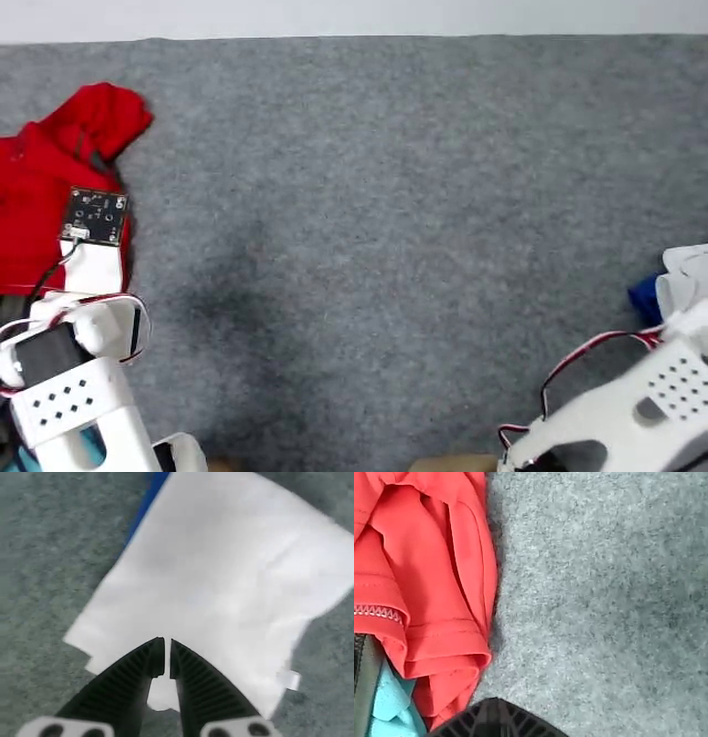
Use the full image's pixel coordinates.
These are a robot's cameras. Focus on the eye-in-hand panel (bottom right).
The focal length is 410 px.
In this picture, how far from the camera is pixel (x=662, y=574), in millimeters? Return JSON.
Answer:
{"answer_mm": 208}
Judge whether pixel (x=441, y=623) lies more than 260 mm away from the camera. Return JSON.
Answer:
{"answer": false}
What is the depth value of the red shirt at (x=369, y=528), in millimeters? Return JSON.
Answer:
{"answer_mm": 207}
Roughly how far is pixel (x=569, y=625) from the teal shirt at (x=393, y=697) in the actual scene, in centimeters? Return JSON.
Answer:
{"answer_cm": 9.5}
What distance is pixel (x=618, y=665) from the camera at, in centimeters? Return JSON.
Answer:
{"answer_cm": 20.8}
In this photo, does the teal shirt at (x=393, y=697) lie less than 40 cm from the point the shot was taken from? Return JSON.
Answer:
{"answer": true}
